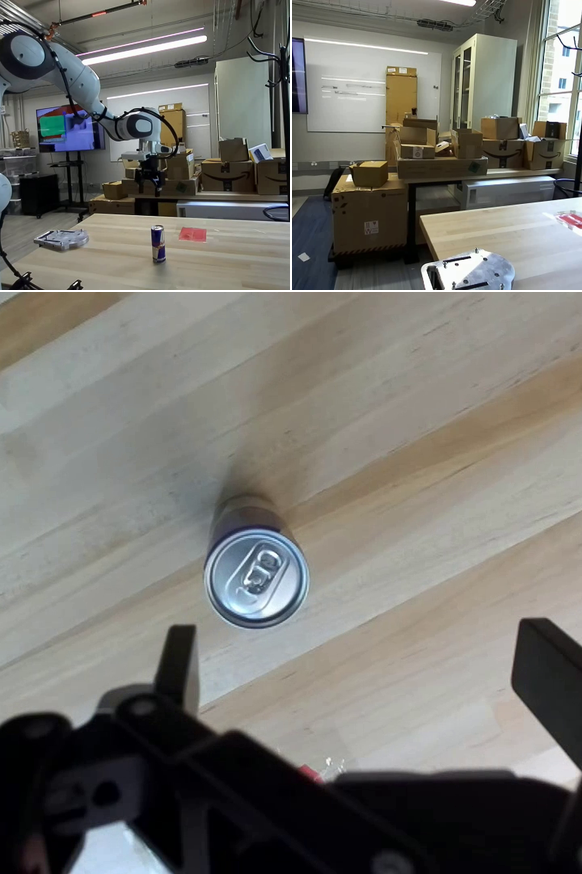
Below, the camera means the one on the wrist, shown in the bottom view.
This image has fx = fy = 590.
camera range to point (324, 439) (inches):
15.7
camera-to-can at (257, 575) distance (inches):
11.0
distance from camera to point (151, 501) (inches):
15.7
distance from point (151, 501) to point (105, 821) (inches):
12.1
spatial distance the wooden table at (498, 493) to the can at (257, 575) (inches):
8.6
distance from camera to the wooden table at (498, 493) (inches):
16.5
